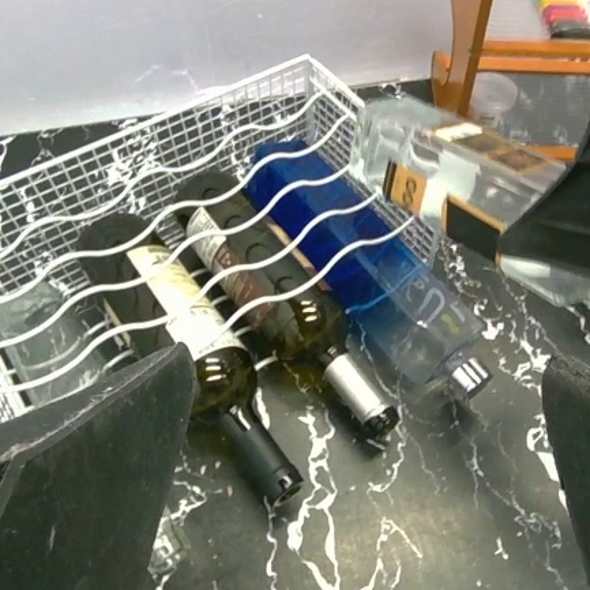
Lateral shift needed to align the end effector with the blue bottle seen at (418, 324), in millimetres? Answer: 39 millimetres to the right
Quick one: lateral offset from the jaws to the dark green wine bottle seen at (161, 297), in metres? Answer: 0.168 metres to the left
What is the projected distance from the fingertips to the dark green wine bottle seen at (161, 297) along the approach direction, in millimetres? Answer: 214 millimetres
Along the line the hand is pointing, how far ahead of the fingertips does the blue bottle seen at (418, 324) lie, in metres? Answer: 0.203 metres
